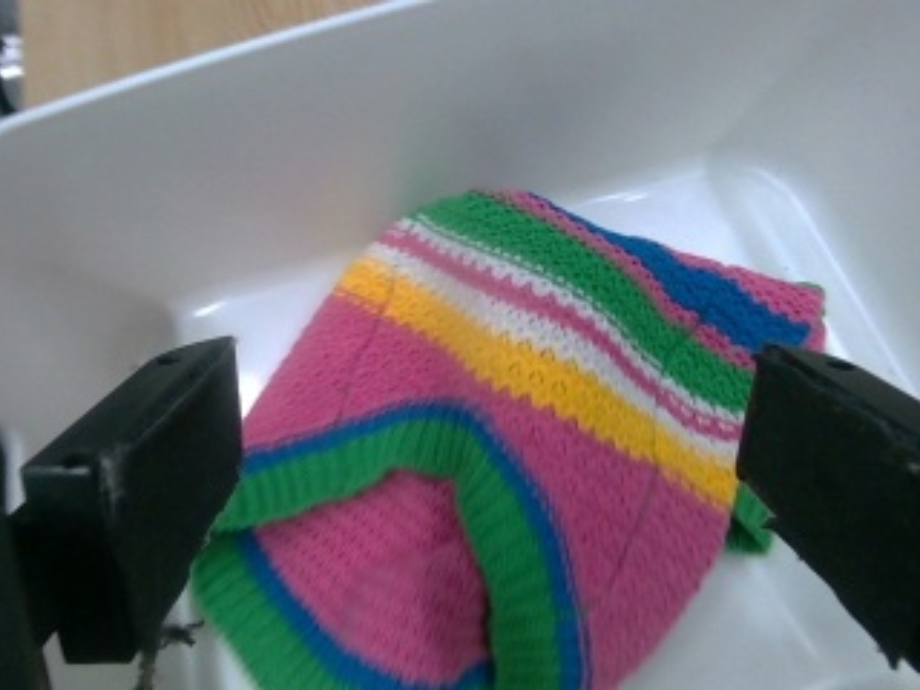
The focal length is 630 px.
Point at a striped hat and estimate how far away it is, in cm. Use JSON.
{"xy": [510, 432], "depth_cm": 16.0}
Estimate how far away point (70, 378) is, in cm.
18.8
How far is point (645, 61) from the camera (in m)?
0.191
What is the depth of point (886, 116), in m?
0.188
